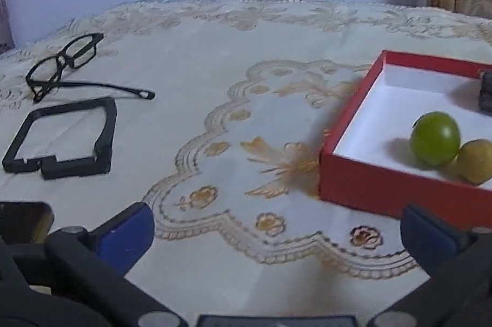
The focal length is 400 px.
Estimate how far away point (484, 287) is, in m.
0.070
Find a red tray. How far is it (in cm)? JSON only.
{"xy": [369, 171], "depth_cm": 20.8}
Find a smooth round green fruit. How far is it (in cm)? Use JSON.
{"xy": [434, 141], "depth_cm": 24.2}
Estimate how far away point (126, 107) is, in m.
0.349
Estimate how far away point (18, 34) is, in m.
1.080
